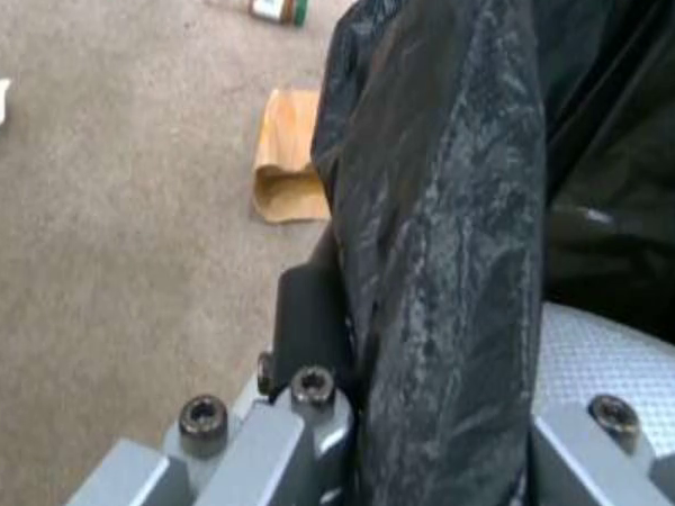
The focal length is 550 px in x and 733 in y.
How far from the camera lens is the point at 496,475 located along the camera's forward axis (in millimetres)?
85

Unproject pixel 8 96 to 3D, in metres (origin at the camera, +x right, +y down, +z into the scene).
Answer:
(-0.417, -0.149, 0.677)

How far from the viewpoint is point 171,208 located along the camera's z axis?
64.7 cm

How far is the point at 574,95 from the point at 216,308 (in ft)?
1.547

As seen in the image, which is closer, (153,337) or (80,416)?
(80,416)

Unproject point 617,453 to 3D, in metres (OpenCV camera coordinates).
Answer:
(0.042, 0.023, 0.083)

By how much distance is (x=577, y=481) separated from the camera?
0.080m

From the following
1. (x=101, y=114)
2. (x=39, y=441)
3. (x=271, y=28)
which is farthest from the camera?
(x=271, y=28)

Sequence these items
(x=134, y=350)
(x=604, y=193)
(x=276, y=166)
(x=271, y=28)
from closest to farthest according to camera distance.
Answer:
(x=604, y=193) → (x=134, y=350) → (x=276, y=166) → (x=271, y=28)

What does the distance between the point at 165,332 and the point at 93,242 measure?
121 millimetres

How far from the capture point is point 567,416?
0.090 metres

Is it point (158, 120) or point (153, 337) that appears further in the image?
point (158, 120)

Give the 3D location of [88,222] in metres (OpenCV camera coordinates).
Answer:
(-0.280, -0.026, 0.606)

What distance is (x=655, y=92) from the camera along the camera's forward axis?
17.7cm

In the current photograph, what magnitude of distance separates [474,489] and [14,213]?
2.065ft

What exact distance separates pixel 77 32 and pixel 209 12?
208 millimetres

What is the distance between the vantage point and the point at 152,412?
50.9 centimetres

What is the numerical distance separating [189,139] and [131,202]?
0.115m

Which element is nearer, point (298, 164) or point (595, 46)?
point (595, 46)

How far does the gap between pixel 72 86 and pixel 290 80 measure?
1.014 feet

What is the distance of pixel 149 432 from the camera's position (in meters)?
0.498

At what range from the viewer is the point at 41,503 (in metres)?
0.444

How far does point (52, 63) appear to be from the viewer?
728 mm
